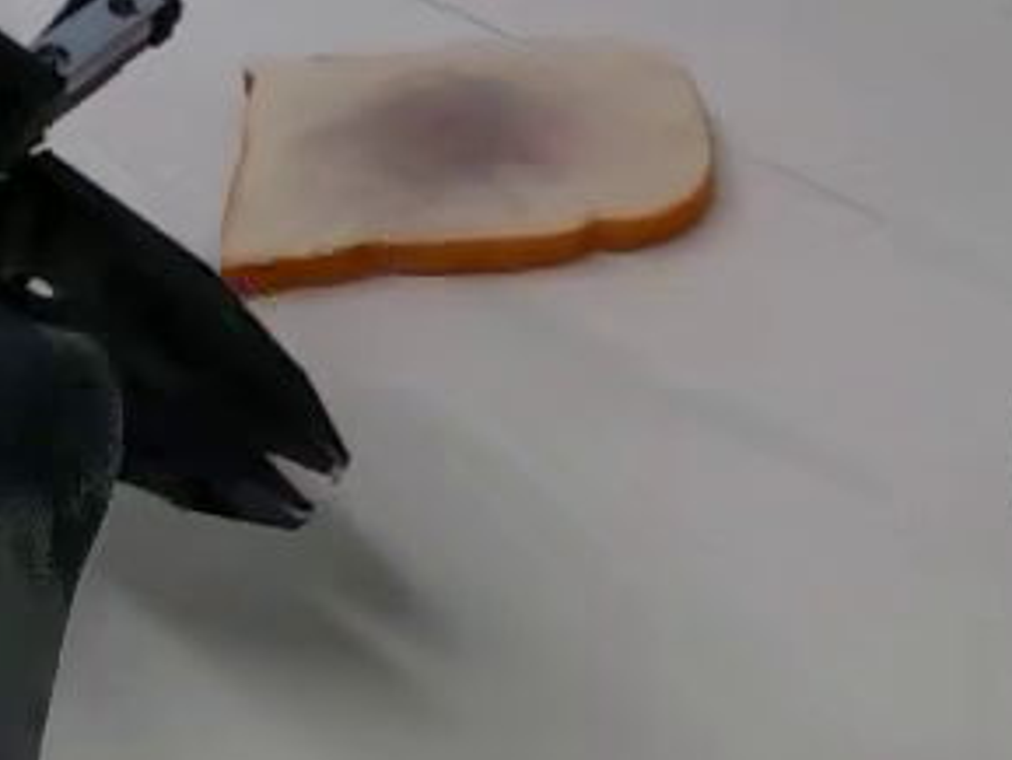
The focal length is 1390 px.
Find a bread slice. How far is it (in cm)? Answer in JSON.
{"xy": [488, 155], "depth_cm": 40.7}
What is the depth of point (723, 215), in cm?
38.0
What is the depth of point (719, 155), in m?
0.403
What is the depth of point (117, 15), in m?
0.278
